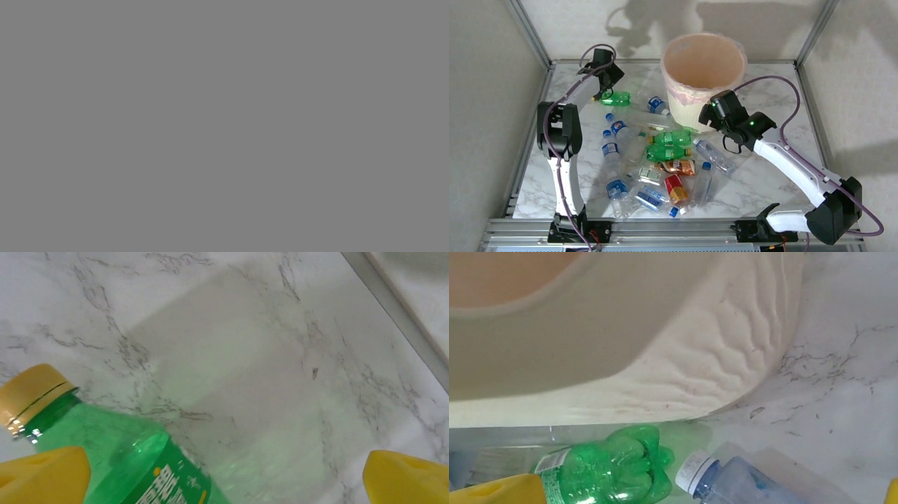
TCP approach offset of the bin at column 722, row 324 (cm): 5.2
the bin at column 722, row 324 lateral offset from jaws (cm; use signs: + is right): 0.2
